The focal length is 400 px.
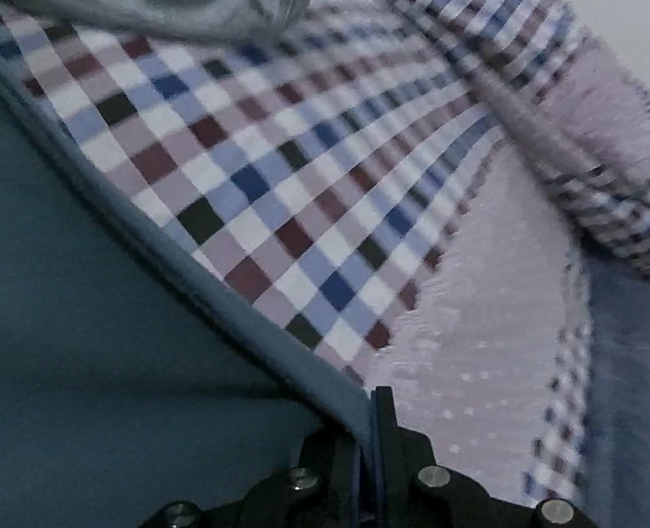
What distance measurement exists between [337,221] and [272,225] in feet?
0.19

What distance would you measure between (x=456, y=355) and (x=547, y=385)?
0.623 ft

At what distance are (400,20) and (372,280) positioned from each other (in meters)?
0.48

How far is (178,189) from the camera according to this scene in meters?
0.24

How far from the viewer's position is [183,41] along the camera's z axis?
27.9 centimetres

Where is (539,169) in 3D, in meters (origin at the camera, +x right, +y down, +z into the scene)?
(0.379, -0.177, 0.627)

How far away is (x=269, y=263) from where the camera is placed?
26.7 cm

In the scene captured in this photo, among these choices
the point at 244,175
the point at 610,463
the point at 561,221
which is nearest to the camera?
the point at 244,175

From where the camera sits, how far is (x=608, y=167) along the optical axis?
541 millimetres

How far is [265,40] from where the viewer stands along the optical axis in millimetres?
317

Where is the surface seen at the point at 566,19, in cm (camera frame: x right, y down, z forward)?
(41.1, -45.3, 51.4)

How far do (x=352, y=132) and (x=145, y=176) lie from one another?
0.20m

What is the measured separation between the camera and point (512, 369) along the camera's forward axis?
0.39 metres

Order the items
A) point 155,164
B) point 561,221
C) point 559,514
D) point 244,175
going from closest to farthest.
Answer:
point 559,514, point 155,164, point 244,175, point 561,221

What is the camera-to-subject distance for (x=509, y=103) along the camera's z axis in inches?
22.24

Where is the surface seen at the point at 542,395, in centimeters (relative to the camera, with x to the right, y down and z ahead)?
(26.3, 15.7, 41.2)

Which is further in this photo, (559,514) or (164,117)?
(164,117)

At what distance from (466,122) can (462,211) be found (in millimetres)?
215

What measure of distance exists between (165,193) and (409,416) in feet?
0.77

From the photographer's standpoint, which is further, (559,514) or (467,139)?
(467,139)

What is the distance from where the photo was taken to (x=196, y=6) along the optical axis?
0.29 metres

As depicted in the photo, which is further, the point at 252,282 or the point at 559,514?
the point at 252,282

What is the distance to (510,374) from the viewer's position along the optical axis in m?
0.38
